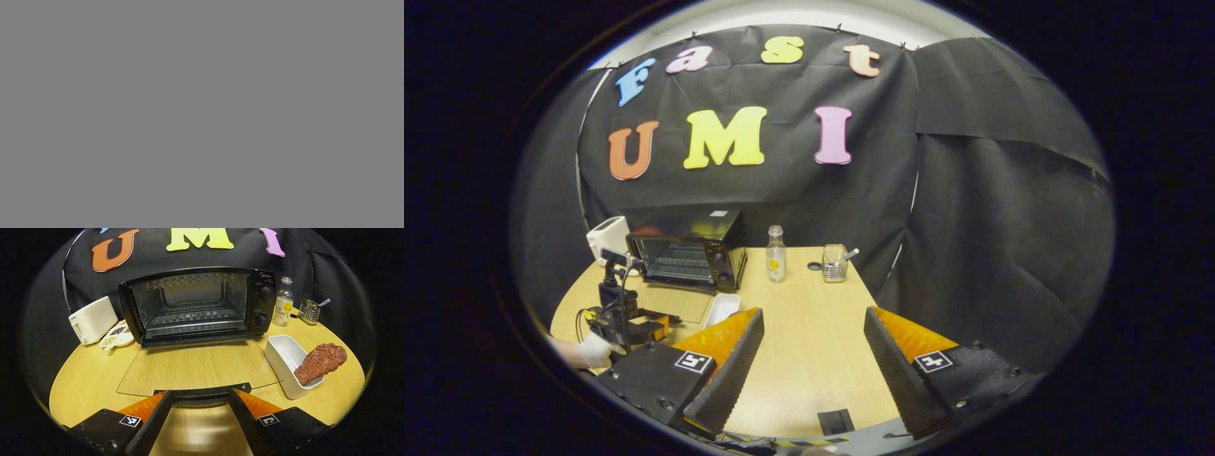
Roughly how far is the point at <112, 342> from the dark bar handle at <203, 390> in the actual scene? Taking depth into account, the point at <112, 342> and the dark bar handle at <203, 390> are 12.9 in apart.
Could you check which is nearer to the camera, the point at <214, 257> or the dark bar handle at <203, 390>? The nearer to the camera, of the point at <214, 257> and the dark bar handle at <203, 390>, is the dark bar handle at <203, 390>.
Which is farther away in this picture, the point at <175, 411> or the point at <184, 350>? Comparing the point at <184, 350> and the point at <175, 411>, the more distant object is the point at <184, 350>.
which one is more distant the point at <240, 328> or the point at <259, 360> Comparing the point at <240, 328> with the point at <259, 360>, the object at greater depth is the point at <240, 328>.
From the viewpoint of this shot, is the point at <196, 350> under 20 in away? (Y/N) Y
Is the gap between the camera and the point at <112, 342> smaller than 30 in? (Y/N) Y
